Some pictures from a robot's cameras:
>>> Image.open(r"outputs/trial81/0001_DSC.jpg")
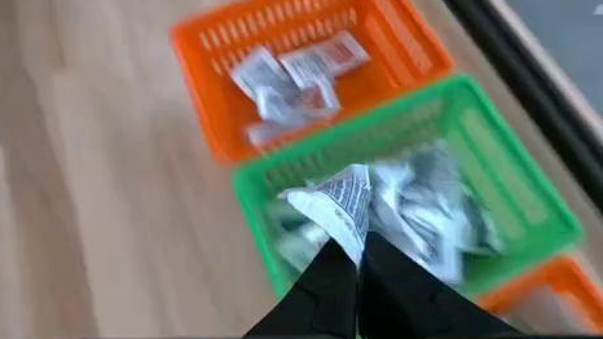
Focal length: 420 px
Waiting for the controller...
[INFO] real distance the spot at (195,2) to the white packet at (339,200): 31.7 cm.
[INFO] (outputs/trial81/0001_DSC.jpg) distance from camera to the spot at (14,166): 31.3 cm.
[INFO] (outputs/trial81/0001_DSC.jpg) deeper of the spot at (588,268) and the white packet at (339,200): The spot at (588,268).
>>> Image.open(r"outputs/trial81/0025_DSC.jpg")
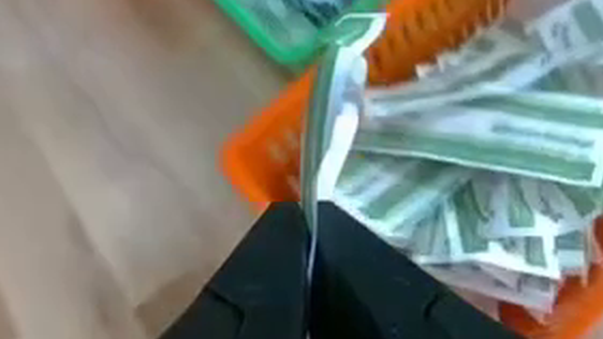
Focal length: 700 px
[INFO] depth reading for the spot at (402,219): 21.2 cm.
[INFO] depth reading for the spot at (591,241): 20.2 cm.
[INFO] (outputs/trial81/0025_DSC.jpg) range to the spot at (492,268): 20.0 cm.
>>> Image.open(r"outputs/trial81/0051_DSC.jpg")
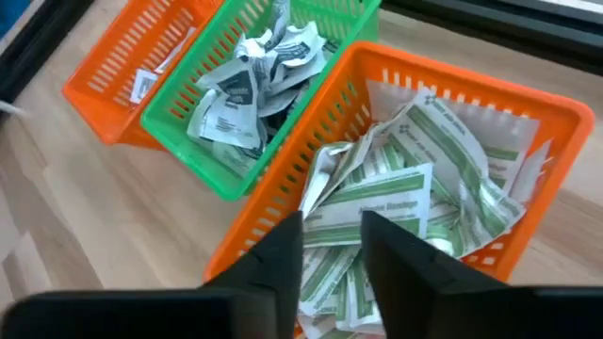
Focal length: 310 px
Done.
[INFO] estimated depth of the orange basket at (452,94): 14.7 cm.
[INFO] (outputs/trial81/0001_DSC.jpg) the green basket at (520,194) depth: 22.8 cm.
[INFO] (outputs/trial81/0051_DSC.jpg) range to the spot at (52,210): 31.3 cm.
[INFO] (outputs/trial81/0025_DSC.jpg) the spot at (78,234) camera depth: 28.7 cm.
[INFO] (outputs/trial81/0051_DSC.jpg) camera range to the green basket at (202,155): 20.1 cm.
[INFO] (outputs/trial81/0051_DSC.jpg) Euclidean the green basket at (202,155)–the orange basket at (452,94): 15.2 cm.
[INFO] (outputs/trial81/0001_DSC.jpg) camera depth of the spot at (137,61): 34.3 cm.
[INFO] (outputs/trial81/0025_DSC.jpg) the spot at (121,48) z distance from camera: 32.4 cm.
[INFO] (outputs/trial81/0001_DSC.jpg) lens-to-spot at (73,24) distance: 36.5 cm.
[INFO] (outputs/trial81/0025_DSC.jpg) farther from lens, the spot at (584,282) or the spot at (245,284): The spot at (584,282).
